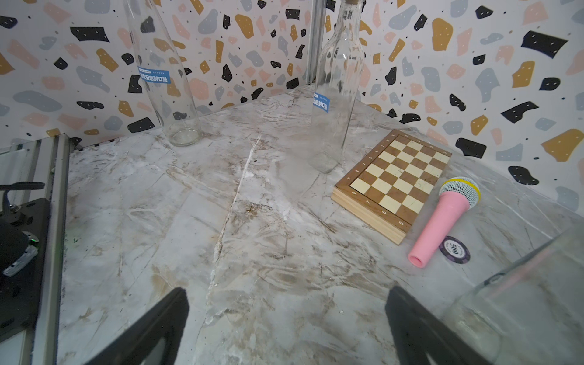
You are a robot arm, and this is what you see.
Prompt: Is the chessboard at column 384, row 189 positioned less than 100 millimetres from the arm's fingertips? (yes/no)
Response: No.

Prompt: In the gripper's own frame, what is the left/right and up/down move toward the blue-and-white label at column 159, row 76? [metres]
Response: Shift 0.222 metres left and 0.081 metres up.

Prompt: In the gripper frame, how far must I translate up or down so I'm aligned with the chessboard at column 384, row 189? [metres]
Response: It's 0.071 metres down.

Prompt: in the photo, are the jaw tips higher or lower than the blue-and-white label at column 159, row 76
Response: The jaw tips are lower in the photo.

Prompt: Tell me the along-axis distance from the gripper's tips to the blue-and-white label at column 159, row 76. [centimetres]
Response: Close to 32.1 centimetres.

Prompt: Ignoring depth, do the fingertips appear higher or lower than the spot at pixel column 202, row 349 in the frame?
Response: The fingertips are higher in the frame.

